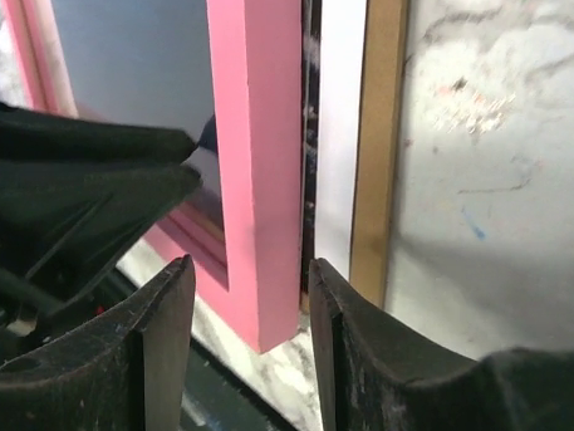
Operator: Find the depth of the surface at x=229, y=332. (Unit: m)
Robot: 0.290 m
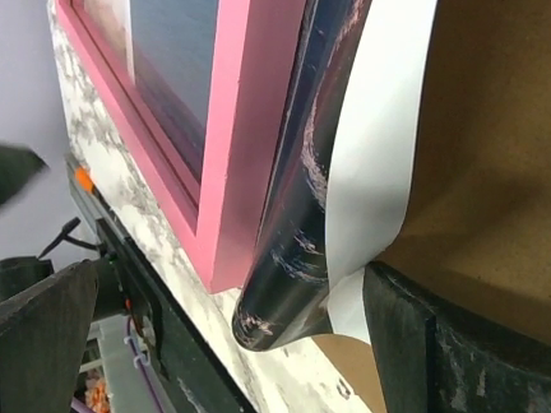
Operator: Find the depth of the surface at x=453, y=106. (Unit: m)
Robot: 0.125 m
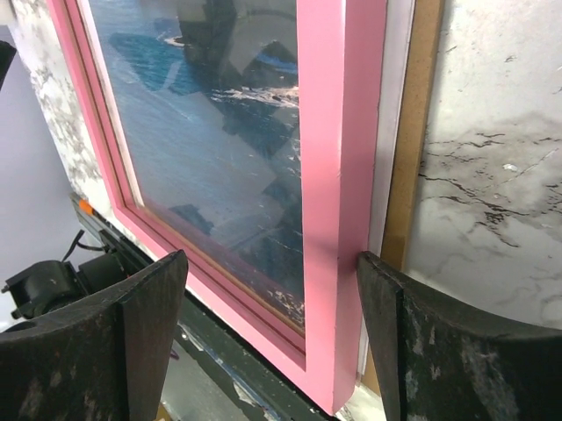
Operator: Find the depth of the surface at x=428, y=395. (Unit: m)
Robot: 0.074 m
